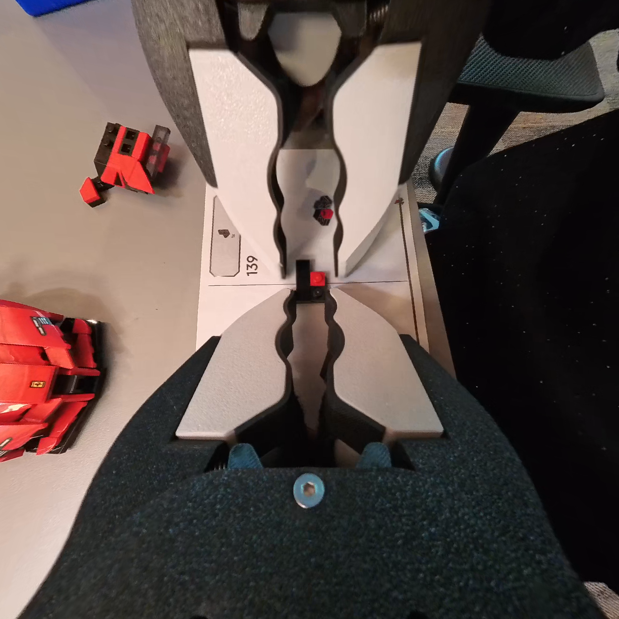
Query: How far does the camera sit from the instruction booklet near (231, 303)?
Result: about 14.6 centimeters
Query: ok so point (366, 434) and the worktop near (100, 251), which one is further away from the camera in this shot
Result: the worktop near (100, 251)
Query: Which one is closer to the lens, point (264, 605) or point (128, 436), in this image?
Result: point (264, 605)
